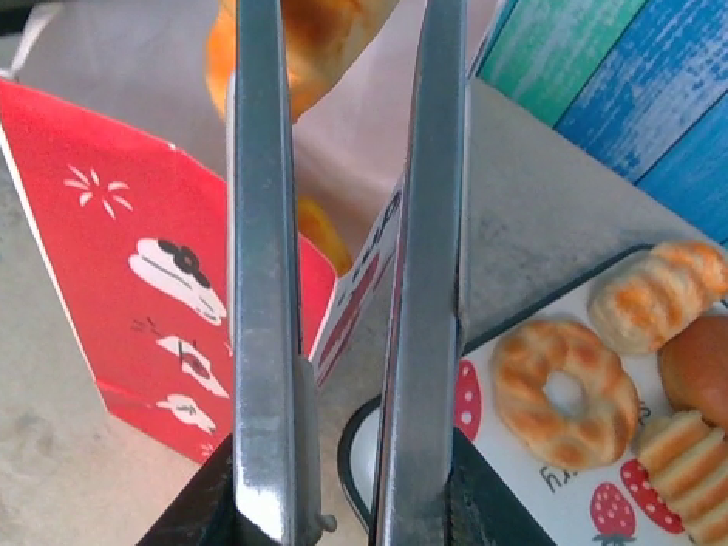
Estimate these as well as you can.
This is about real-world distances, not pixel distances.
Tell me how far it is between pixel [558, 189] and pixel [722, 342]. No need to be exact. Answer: Around 18 centimetres.
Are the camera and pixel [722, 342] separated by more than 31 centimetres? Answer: Yes.
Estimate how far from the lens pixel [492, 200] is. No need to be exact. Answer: Around 53 centimetres.
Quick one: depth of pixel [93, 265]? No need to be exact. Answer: Around 21 centimetres.
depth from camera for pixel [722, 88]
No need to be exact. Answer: Around 50 centimetres.
